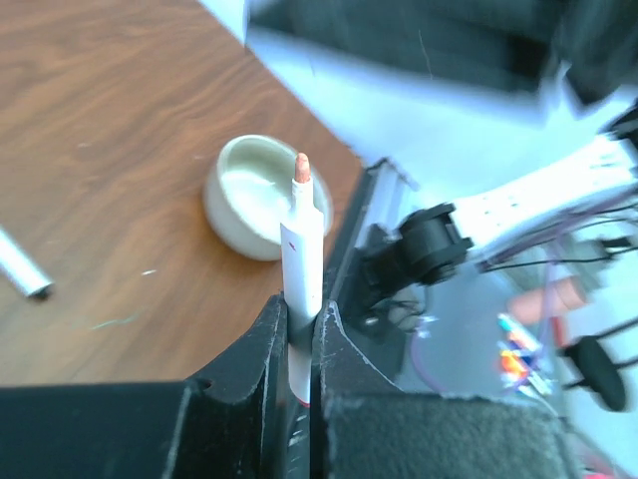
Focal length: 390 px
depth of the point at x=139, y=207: 38 centimeters
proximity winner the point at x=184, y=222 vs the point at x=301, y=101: The point at x=184, y=222
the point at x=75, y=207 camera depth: 34 centimeters
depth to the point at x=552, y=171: 44 centimeters
